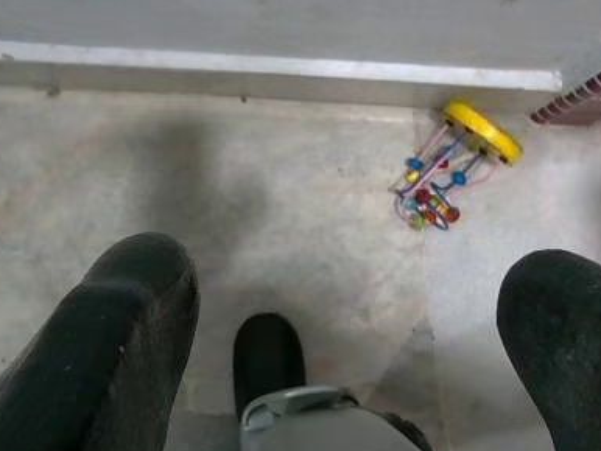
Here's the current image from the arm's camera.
Taking the spot at pixel x=578, y=388 as the closer one, how much farther is the keys at x=442, y=171 (mm)? No need to be exact. Tell me briefly.
The keys at x=442, y=171 is 581 mm farther back.
Find the distance between the keys at x=442, y=171 and the spot at pixel x=388, y=81. In mm, please. No need to be exact. Tell me briefly.
It's about 125 mm.
please estimate depth for the spot at pixel x=249, y=52
In mm, please. No need to be exact. Tell me briefly.
It's 567 mm away.
So how far away from us is the spot at pixel x=357, y=299 in this picture (mm)? No need to be exact. Tell me briefly.
659 mm from the camera.
delta depth the spot at pixel x=497, y=100 vs the spot at pixel x=516, y=347 (mm)? No need to be exact. Tell me briefly.
About 521 mm further away.
